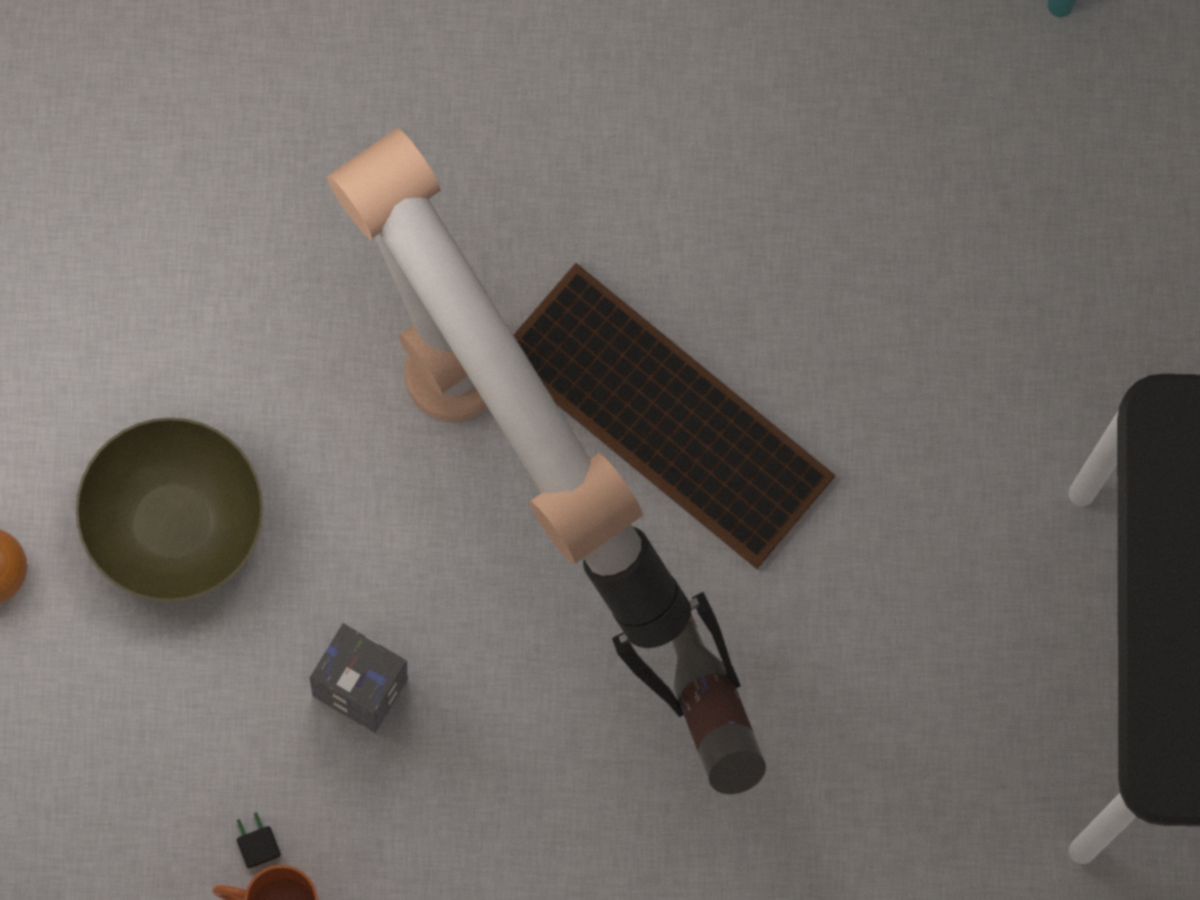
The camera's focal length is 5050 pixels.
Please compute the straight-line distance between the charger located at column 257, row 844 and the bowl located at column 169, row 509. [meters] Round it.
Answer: About 0.4m apart.
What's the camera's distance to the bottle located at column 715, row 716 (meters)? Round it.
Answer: The depth is 5.1m.
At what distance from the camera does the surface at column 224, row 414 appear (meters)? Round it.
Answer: 5.3m or so.
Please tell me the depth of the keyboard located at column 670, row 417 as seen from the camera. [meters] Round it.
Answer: Depth: 5.3m.
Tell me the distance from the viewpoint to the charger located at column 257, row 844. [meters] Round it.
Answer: 5.2m or so.
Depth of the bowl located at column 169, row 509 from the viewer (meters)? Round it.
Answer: Roughly 5.3m from the viewpoint.
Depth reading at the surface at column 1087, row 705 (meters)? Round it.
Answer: It's roughly 5.3m from the lens.
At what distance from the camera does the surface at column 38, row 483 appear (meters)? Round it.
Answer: About 5.3m.
